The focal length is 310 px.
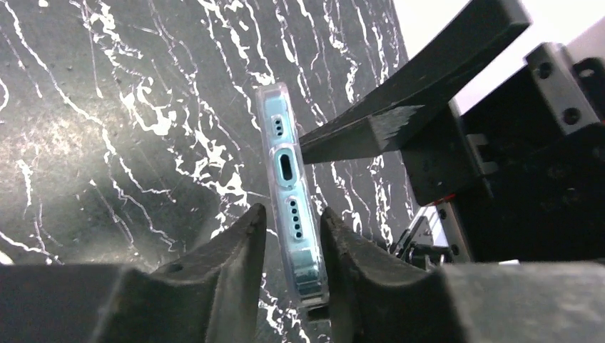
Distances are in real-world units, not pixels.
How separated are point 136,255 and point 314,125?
24.3cm

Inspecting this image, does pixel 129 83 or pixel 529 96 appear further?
pixel 129 83

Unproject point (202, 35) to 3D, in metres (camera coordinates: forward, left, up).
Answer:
(0.278, 0.086, 0.126)

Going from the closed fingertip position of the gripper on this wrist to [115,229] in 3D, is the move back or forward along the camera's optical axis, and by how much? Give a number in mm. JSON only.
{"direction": "forward", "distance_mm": 67}

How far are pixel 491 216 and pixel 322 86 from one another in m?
0.299

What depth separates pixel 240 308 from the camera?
0.247 ft

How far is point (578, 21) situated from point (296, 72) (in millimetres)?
470

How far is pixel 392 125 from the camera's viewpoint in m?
0.156

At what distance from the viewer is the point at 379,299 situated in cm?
4.6

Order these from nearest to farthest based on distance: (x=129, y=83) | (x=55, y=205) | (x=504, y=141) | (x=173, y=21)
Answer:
(x=504, y=141)
(x=55, y=205)
(x=129, y=83)
(x=173, y=21)

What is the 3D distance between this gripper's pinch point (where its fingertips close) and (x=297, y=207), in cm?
3.3

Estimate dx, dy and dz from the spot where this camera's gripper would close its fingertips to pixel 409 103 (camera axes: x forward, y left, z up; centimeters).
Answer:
(-1.1, -5.3, 5.0)

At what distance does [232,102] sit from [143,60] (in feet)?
0.276

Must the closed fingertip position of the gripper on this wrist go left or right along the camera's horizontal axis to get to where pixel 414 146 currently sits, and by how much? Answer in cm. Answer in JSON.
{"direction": "right", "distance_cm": 7.1}

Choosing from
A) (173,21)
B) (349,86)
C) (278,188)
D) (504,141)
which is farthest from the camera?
(349,86)

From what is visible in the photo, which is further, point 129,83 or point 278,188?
point 129,83

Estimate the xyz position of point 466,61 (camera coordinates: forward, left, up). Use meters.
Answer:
(0.119, -0.066, 0.044)

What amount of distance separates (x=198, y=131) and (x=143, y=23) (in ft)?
0.307

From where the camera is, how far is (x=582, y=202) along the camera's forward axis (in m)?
0.104

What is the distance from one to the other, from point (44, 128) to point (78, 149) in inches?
0.85

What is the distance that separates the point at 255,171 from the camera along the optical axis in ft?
1.024

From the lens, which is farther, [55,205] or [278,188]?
[55,205]

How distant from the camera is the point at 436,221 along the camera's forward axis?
0.621 metres

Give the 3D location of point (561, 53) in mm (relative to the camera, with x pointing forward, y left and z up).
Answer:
(114, -99, 45)

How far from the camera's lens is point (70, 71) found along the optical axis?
204 millimetres

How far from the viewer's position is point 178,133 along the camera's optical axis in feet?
0.836

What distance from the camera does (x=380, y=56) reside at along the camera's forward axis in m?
0.527
